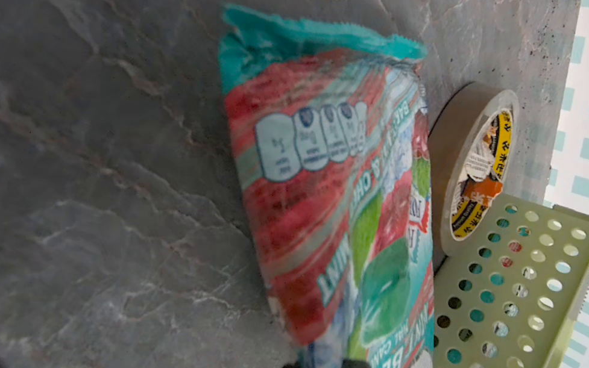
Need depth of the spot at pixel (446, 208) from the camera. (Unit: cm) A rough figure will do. 22 centimetres
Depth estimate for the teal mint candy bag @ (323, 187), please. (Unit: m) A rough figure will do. 0.09 metres
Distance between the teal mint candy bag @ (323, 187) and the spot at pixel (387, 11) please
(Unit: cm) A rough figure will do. 10 centimetres
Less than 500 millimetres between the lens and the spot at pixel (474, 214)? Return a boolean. true
